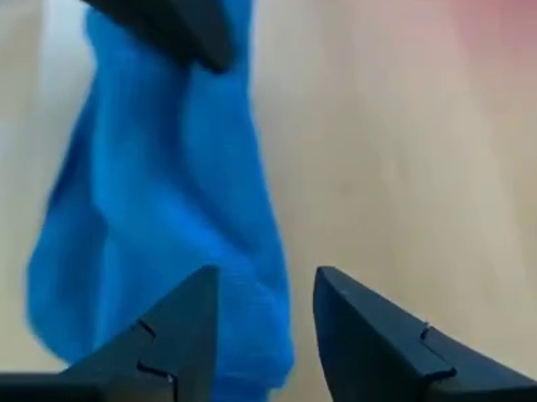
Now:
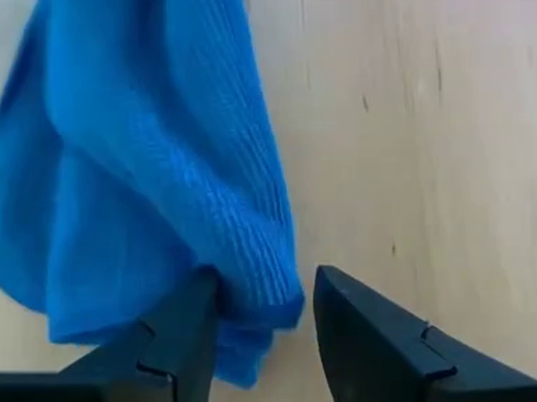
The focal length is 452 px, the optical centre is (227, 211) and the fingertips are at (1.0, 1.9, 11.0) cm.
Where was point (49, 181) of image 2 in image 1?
[93, 262]
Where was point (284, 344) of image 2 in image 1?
out of view
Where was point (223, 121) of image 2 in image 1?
[236, 205]
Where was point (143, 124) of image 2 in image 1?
[172, 207]
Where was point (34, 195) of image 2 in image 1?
[80, 277]
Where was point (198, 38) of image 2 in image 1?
[215, 141]
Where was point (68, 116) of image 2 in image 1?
[111, 200]
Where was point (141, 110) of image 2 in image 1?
[170, 196]
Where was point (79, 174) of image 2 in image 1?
[120, 250]
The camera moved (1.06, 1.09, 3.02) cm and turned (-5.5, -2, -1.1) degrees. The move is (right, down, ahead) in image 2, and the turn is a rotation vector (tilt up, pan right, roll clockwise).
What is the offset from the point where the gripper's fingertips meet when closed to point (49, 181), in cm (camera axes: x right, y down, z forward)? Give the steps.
Same point in image 1: (93, 262)
Lens distortion: small
With the camera's turn undone = (93, 262) rotated by (5.5, 2, 1.1) degrees = (110, 216)
Parallax in x = 110 - 49 = 61 px
Pixels from centre = 110 - 227 = -117 px
Depth = (focal length · move right - pixels from centre · move ahead) / parallax = (452 · 1.06 - (-117) · 3.02) / 61 = (479.12 - (-353.34)) / 61 = 832.46 / 61 = 13.6 cm
Right of the camera = (x - centre x) · depth / focal length = (49 - 227) · 13.6 / 452 = -5.4 cm
Down from the camera = (y - centre y) · depth / focal length = (181 - 211) · 13.6 / 452 = -0.9 cm
Offset = (right, down, depth) - fingertips = (-5.4, -0.9, 13.6) - (1.0, 1.9, 11.0) = (-6.4, -2.8, 2.6) cm
Between the fingers? no
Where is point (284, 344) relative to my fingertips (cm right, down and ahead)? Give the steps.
Same point in image 1: out of view, so can't triangulate
Depth by eye ≈ 12.5 cm
Right of the camera = (x - centre x) · depth / focal length = (284 - 227) · 12.5 / 452 = 1.6 cm
Down from the camera = (y - centre y) · depth / focal length = (344 - 211) · 12.5 / 452 = 3.7 cm
Offset = (right, down, depth) - fingertips = (1.6, 3.7, 12.5) - (1.0, 1.9, 11.0) = (0.6, 1.8, 1.5) cm
Between the fingers? no
